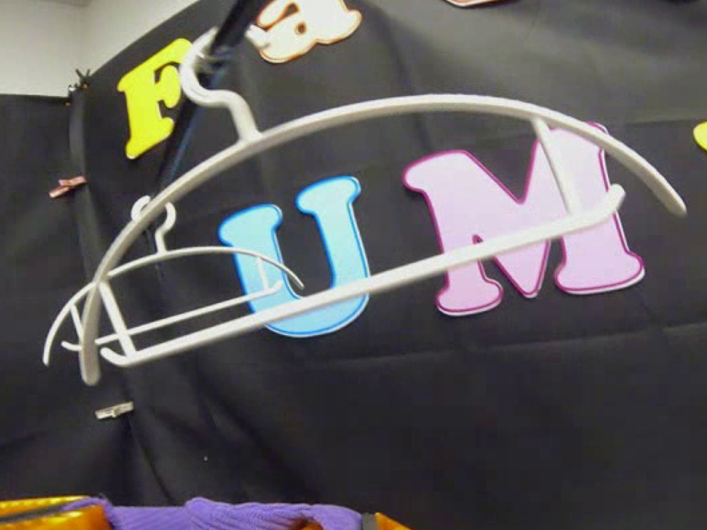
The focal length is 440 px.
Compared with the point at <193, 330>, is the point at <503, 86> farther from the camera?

no

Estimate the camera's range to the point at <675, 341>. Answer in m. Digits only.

0.517

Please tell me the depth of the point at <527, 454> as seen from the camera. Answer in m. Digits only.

0.622

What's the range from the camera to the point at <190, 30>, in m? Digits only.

0.850

